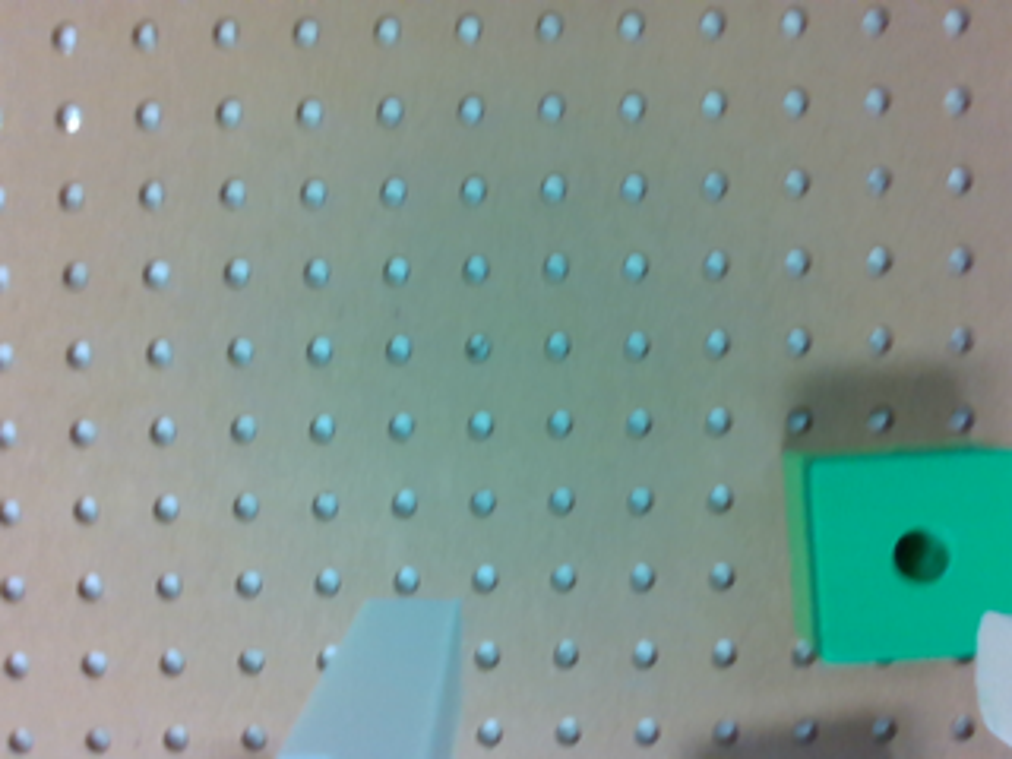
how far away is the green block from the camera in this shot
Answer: The green block sits about 29.5 cm away.
